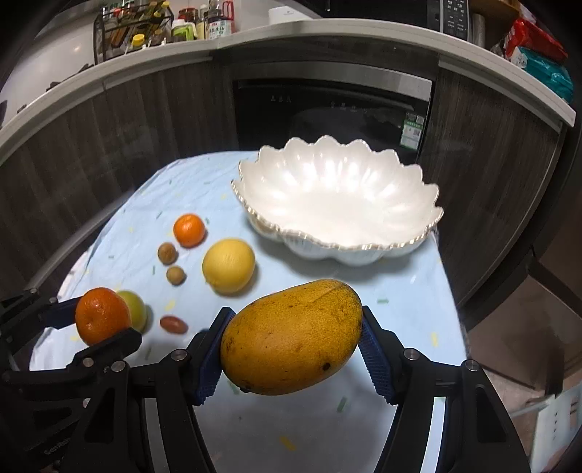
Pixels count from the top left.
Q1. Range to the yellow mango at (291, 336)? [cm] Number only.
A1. 8.2

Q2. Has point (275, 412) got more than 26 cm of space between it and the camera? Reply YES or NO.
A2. NO

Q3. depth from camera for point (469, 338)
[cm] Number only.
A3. 48.6

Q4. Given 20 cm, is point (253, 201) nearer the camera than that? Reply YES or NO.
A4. NO

